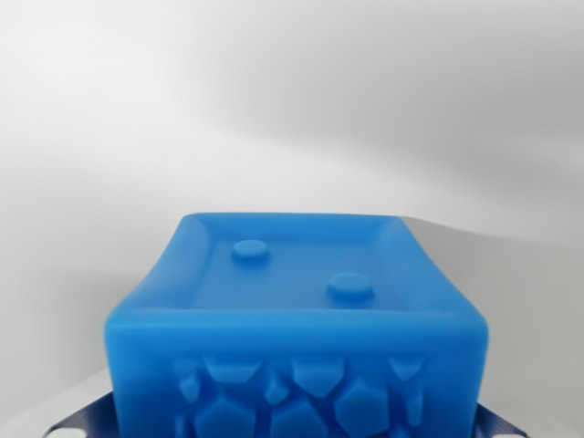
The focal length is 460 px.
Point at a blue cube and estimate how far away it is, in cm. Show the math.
Location: (272, 324)
Opposite edges: (106, 325), (485, 325)
Size in pixels = 485 - 106 = 379 px
True size: about 5.7 cm
Distance = focal length * true size / size in pixels = 460 * 5.7 / 379 = 6.9 cm
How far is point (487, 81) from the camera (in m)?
0.106
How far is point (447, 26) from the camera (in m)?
0.103
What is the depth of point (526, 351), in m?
0.127
